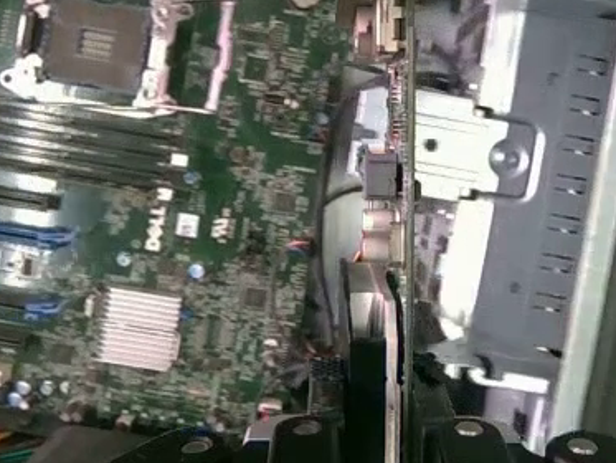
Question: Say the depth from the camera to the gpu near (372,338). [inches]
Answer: 5.5 in

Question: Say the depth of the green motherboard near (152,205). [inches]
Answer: 15.2 in

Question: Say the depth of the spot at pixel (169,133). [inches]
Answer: 15.0 in

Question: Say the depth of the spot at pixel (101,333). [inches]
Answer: 15.4 in

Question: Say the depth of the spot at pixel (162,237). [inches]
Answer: 15.3 in

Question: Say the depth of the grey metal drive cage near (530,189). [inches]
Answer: 11.8 in

